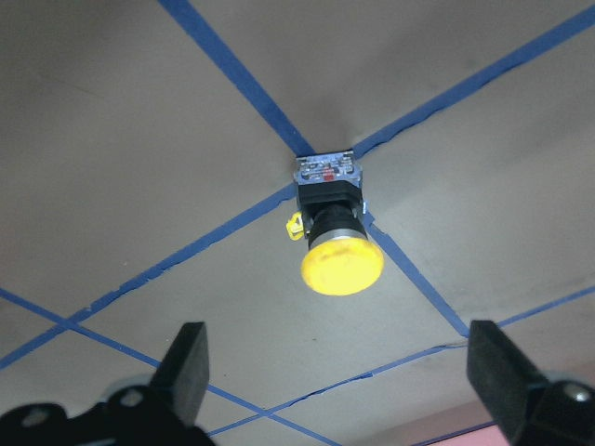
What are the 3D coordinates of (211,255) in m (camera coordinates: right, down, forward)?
(-0.063, 0.023, 0.295)

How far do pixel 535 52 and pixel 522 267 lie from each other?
17.6cm

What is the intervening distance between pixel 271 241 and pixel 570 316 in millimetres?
286

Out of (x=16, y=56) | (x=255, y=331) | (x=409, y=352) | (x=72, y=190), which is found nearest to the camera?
(x=16, y=56)

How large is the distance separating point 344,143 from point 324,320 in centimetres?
17.6

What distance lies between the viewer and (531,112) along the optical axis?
232 millimetres

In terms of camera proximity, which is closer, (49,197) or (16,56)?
(16,56)

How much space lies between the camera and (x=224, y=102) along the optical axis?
215 millimetres

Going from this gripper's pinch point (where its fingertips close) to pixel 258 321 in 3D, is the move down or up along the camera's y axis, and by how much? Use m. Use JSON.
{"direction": "down", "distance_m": 0.042}

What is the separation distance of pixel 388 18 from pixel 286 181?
0.337 ft

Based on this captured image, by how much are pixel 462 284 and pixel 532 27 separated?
0.198 m

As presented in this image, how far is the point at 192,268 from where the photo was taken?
302 mm

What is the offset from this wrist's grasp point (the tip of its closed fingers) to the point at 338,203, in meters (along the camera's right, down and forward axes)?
(0.006, -0.048, 0.059)

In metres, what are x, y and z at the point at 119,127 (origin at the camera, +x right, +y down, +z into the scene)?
(-0.094, -0.048, 0.220)

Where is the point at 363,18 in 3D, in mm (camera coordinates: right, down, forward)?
(25, -89, 190)

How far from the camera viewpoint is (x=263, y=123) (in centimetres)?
22.5

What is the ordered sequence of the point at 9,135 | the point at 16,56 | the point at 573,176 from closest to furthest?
the point at 16,56
the point at 9,135
the point at 573,176

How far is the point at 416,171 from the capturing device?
0.255m

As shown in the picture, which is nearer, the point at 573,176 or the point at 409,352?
the point at 573,176

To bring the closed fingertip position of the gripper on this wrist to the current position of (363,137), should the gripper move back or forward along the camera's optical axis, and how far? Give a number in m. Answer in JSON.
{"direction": "forward", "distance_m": 0.076}

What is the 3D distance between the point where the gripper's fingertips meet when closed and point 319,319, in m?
0.205

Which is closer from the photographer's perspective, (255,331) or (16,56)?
(16,56)

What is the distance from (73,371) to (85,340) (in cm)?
5.6

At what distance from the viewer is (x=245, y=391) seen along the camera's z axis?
0.443m

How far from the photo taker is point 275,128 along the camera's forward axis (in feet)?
0.746

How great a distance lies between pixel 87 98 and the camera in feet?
0.684

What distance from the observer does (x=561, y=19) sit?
0.644 ft
